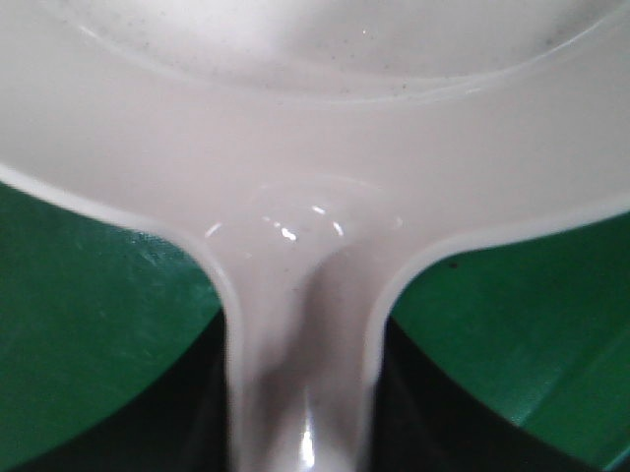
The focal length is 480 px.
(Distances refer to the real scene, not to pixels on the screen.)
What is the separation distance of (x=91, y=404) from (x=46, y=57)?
0.143 meters

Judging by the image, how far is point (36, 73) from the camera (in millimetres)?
113

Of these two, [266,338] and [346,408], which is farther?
[266,338]

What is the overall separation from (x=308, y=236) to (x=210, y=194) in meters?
0.025

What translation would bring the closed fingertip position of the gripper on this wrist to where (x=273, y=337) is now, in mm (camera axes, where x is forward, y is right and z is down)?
(-17, -6, -4)

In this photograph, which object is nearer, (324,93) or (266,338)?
(266,338)

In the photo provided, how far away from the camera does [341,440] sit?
67 millimetres

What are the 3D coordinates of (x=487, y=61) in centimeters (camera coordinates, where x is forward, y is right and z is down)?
(13.4, 5.2, -4.2)

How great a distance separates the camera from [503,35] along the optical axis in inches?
5.13

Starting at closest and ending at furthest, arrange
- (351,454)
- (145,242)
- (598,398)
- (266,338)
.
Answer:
(351,454) → (266,338) → (145,242) → (598,398)

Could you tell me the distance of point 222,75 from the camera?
0.441ft

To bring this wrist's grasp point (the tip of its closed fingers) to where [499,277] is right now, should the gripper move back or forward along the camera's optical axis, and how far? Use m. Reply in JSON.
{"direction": "forward", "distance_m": 0.042}

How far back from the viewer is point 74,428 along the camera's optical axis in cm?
20.5

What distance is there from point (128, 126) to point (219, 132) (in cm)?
2.2

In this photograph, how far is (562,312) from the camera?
0.546 ft

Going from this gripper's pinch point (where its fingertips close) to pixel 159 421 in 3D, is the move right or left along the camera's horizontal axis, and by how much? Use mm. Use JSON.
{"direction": "left", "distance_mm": 20}

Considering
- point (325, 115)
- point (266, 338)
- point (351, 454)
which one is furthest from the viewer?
point (325, 115)

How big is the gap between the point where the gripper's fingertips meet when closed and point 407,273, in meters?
0.030

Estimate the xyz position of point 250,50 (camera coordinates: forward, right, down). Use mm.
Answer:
(134, -13, -45)

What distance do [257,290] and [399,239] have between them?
0.035 m

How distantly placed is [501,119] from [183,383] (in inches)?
3.62

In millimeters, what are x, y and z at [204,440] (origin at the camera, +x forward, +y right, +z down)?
(66, -13, 31)

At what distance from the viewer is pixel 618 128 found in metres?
0.108

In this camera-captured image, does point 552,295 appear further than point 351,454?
Yes

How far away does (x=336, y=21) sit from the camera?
0.428 ft

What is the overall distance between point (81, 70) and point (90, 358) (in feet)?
0.389

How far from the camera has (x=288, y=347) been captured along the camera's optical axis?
96mm
